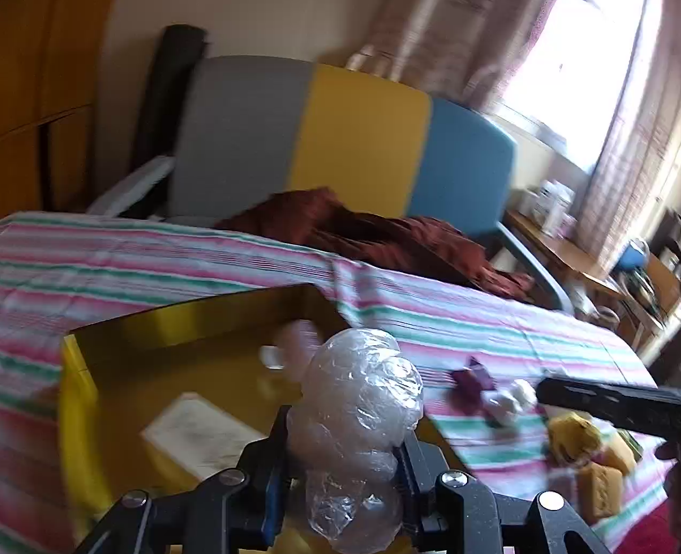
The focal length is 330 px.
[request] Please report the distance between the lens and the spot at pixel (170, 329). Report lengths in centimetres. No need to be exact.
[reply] approximately 30 centimeters
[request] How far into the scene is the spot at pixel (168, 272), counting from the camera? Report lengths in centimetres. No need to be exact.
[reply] approximately 41 centimeters
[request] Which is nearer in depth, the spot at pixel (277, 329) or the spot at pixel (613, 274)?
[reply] the spot at pixel (277, 329)
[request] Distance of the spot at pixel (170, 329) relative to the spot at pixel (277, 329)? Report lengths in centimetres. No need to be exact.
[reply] approximately 12 centimeters
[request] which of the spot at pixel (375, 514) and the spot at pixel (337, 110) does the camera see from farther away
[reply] the spot at pixel (337, 110)
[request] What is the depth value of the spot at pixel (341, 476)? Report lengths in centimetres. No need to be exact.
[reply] approximately 8 centimeters
